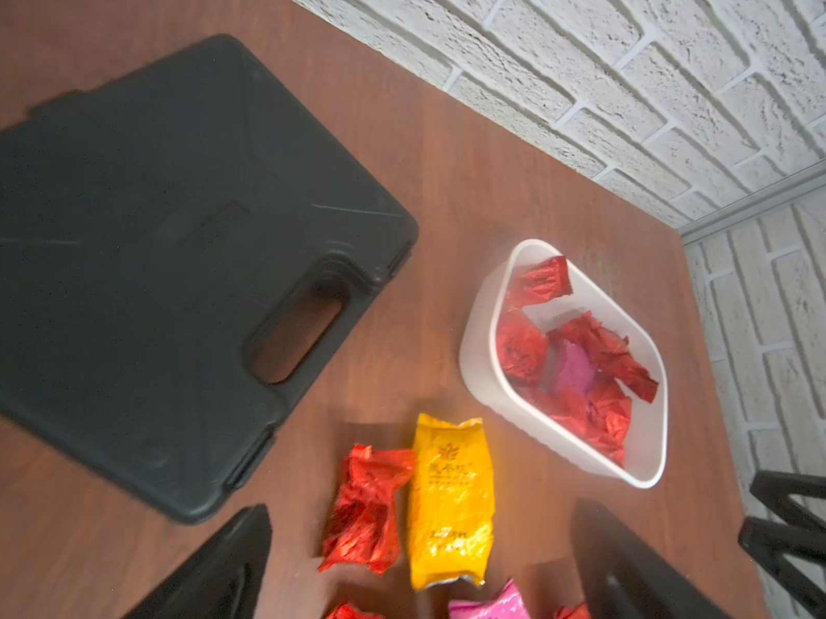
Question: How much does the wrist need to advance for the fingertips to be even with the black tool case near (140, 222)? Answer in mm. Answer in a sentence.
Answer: Along the gripper's pointing direction, the black tool case near (140, 222) lies ahead of the fingertips by 122 millimetres.

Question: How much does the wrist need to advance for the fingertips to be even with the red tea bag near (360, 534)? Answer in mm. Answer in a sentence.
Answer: Along the gripper's pointing direction, the red tea bag near (360, 534) lies ahead of the fingertips by 83 millimetres.

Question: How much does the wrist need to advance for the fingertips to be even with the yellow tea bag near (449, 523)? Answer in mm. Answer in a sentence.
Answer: Along the gripper's pointing direction, the yellow tea bag near (449, 523) lies ahead of the fingertips by 99 millimetres.

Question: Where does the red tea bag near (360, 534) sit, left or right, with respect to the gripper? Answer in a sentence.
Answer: From the hand's current position, the red tea bag near (360, 534) is to the left.

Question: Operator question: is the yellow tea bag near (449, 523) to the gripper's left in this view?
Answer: no

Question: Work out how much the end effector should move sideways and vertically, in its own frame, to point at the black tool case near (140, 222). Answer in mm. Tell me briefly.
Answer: Shift 149 millimetres to the left and 48 millimetres up.

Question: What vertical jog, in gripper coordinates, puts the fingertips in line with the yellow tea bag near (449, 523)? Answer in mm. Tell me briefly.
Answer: Go 148 millimetres down.

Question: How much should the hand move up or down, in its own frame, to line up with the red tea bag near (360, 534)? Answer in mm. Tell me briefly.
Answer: It's 135 millimetres down.

